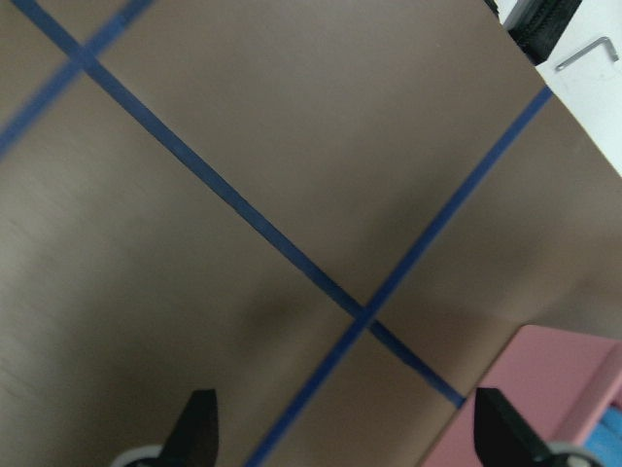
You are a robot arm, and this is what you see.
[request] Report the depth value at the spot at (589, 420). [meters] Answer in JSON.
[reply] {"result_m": 0.267}
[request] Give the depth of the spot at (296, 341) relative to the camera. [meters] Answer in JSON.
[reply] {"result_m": 0.313}
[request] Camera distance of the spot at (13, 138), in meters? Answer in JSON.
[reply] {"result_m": 0.272}
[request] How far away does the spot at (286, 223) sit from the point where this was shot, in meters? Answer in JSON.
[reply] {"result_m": 0.310}
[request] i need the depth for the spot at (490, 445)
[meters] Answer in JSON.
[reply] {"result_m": 0.133}
